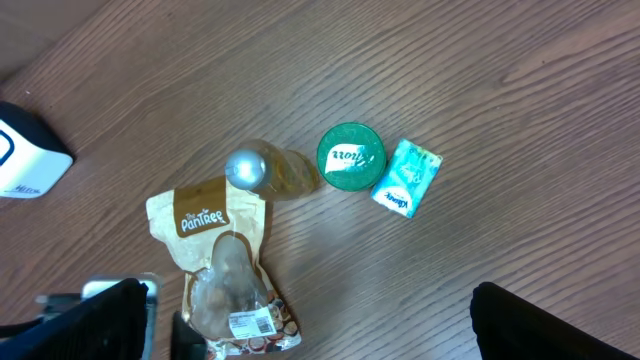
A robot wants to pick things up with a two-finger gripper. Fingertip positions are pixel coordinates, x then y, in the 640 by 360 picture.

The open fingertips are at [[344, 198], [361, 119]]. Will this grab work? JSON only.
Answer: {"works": true}

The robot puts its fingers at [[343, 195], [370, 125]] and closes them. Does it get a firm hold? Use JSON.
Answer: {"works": true}

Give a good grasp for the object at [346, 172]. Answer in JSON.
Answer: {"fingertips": [[340, 196], [364, 120]]}

